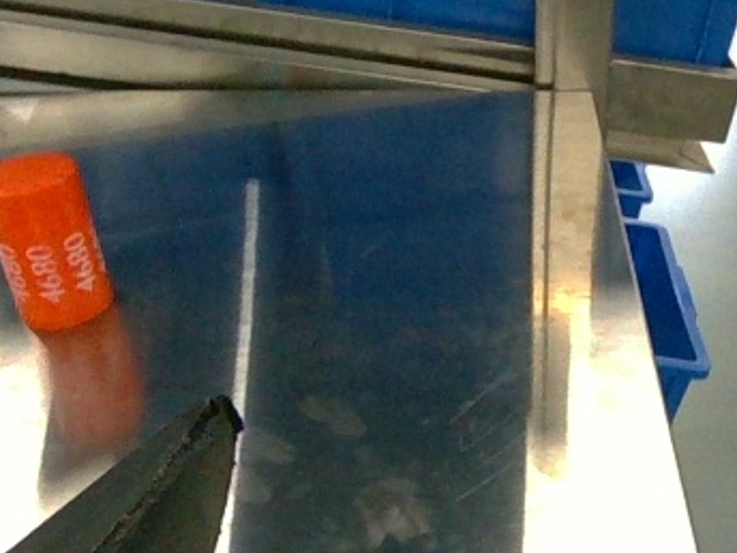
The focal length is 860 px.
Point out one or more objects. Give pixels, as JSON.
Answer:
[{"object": "low blue bin", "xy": [656, 307]}]

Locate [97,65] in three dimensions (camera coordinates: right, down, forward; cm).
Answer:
(-23.1, -18.4, 77.6)

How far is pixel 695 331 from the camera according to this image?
107.7cm

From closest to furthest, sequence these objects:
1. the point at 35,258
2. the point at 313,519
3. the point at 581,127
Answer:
the point at 313,519
the point at 35,258
the point at 581,127

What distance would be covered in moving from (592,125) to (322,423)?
370 millimetres

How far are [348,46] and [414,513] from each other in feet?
1.699

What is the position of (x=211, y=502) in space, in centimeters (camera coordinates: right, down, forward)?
(-1.8, 2.6, 10.4)

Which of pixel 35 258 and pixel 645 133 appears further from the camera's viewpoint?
pixel 645 133

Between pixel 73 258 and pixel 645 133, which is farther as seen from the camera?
pixel 645 133

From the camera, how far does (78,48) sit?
770 mm

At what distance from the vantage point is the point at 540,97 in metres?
0.713

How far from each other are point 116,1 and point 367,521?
0.595 m

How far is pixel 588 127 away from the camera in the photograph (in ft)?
2.150

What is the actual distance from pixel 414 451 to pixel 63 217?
0.697 ft

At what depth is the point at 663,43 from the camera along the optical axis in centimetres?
76.6

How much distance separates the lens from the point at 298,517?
1.179 feet

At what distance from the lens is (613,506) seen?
344mm

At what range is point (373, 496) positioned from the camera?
364 millimetres
